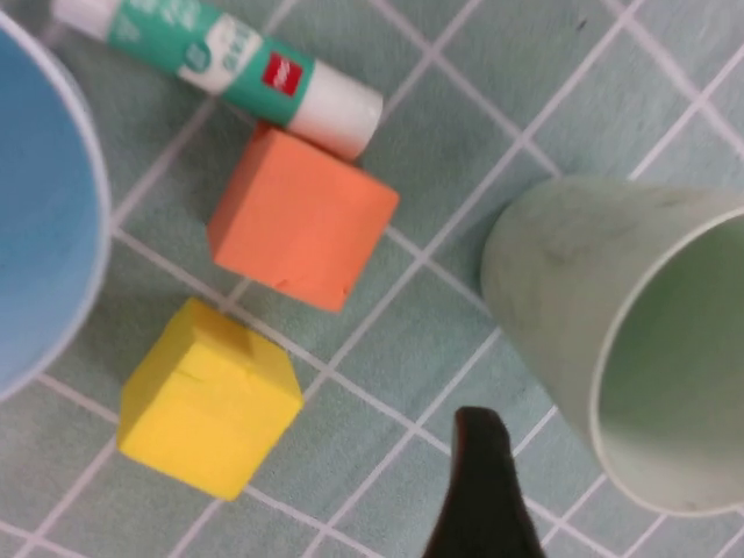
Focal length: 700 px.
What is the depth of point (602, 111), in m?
0.230
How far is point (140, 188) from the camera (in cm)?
19.9
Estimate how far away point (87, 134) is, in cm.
10.4
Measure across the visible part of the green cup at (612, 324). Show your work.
True span ≈ 7.7 cm
Endpoints: (612, 181), (612, 479)
Span in pixels = 479 − 181 = 298 px
